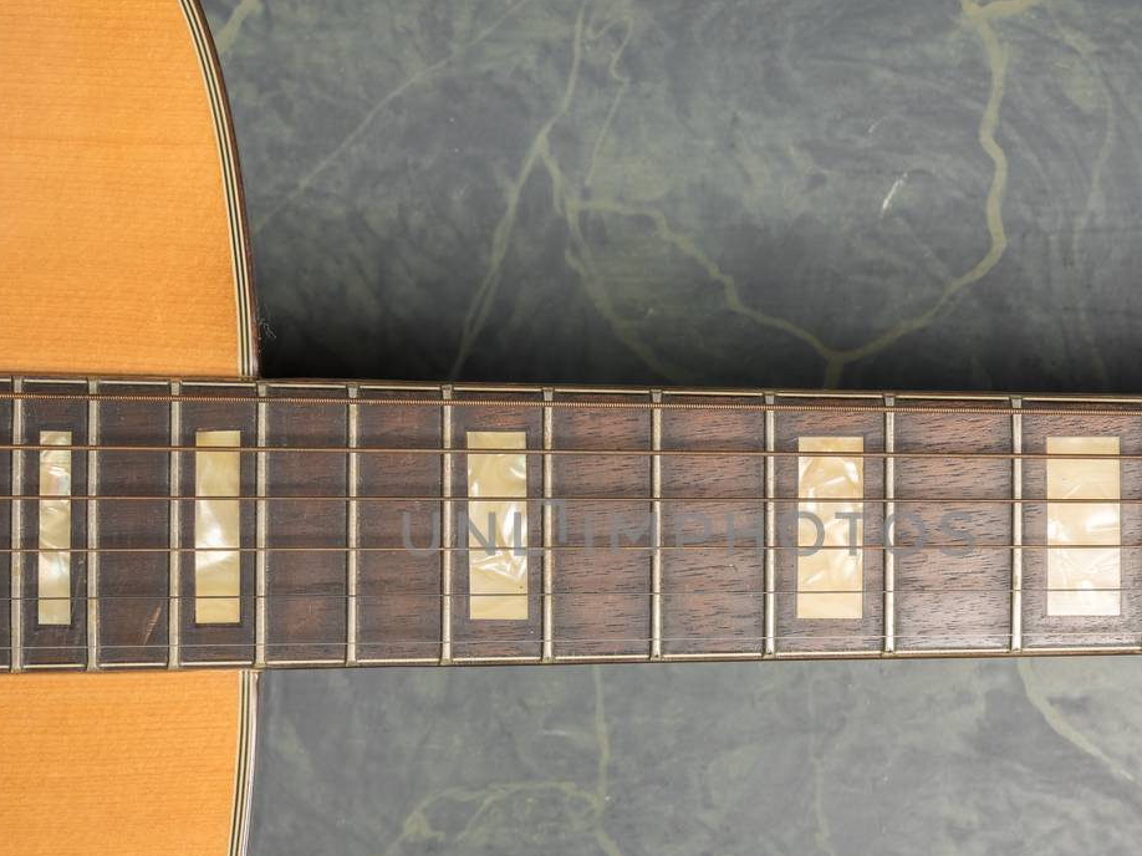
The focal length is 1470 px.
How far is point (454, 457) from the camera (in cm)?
28.7
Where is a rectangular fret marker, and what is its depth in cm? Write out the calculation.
Pixel: (52, 528)
Edges: (52, 622), (54, 432)
Size in the image = sqrt((54 - 52)^2 + (622 - 432)^2) = 190 px
Real size ≈ 3.6 cm
Depth = focal length * real size / size in the image = 1470 * 3.6 / 190 = 27.9 cm
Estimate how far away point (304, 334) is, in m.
0.33
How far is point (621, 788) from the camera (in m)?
0.33
